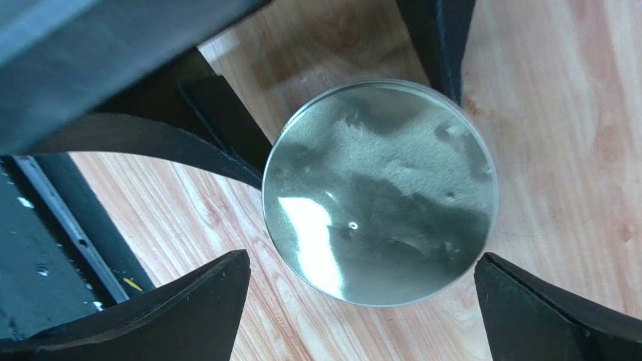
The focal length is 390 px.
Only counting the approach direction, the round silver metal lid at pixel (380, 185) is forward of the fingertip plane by 10 millimetres.
